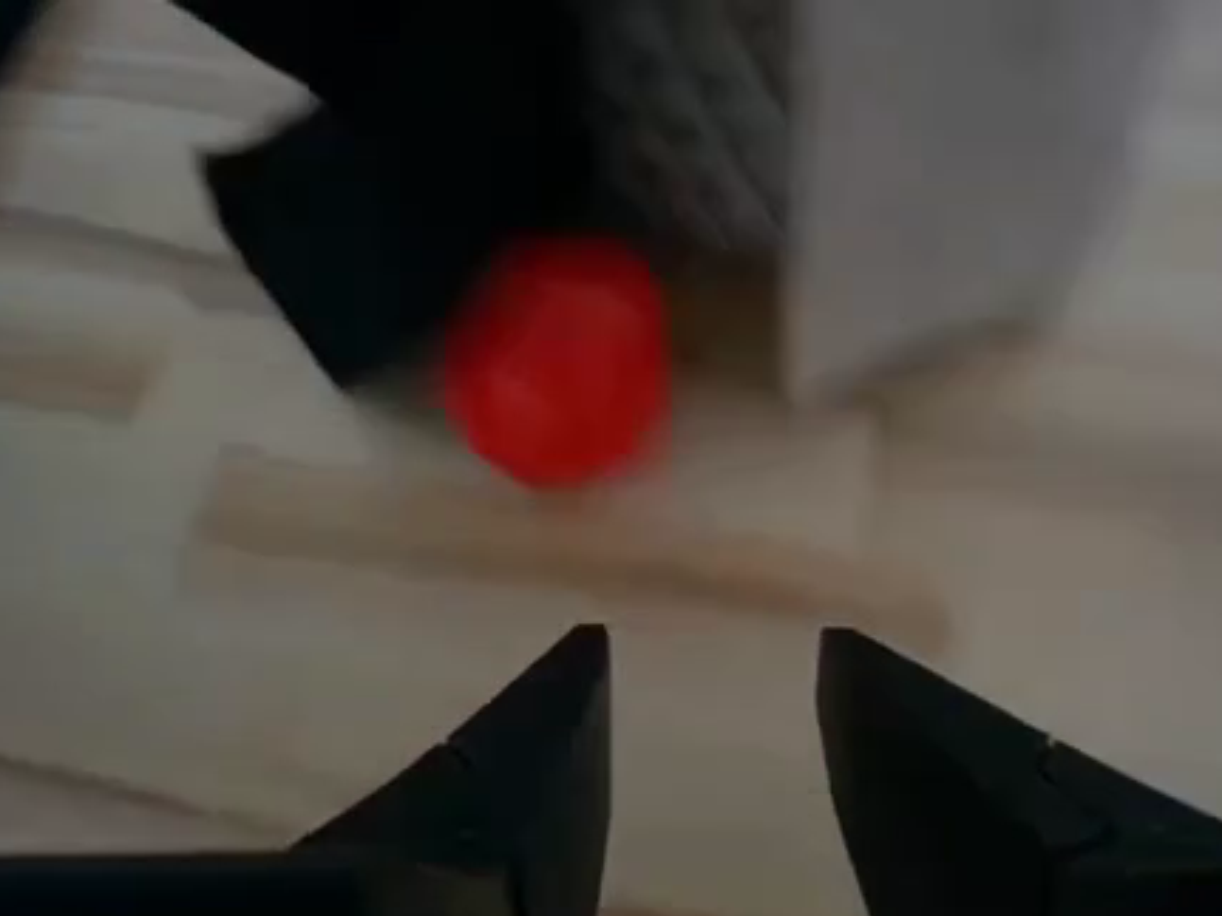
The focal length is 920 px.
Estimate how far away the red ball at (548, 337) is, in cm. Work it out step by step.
Actual size ≈ 6.0 cm
Edge pixels: (548, 236), (548, 489)
Size in pixels = 489 − 236 = 253 px
Depth = focal length × actual size / size in pixels = 920 × 6.0 / 253 = 21.8 cm
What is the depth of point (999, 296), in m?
0.230
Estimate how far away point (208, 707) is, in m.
0.233
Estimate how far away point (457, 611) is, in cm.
23.9
